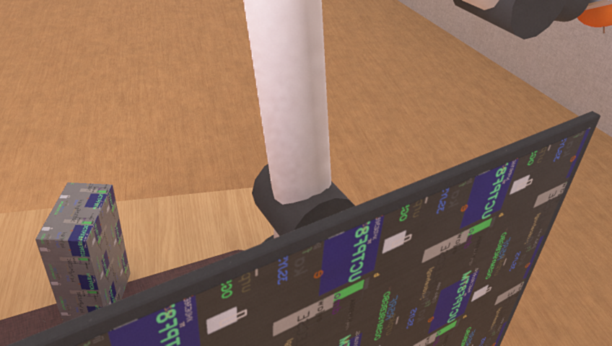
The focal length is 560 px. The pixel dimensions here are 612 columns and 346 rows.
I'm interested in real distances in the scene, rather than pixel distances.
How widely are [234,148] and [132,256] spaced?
5.727 ft

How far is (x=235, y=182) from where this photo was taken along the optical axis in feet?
7.753

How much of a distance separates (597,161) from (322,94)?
96.48 inches

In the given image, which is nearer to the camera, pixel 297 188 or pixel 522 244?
pixel 522 244

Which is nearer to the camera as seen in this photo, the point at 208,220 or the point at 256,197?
the point at 256,197

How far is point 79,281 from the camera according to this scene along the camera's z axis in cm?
66.4

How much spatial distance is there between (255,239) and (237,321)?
568mm

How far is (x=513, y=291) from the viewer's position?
1.745 feet

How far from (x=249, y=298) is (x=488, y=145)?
100.96 inches

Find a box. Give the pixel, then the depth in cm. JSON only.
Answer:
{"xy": [84, 249], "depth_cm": 63.2}

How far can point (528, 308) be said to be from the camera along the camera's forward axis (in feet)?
6.237

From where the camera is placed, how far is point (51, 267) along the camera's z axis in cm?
65.0

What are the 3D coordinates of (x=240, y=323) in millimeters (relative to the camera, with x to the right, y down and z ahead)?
(-37, 84, 312)

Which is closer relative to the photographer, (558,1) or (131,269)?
(558,1)

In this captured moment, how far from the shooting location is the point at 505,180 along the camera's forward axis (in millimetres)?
396

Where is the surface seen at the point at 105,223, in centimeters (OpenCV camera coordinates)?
(-24.7, 6.2, 68.3)

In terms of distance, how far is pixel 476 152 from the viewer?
2.641 m

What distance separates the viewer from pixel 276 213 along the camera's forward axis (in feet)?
2.308
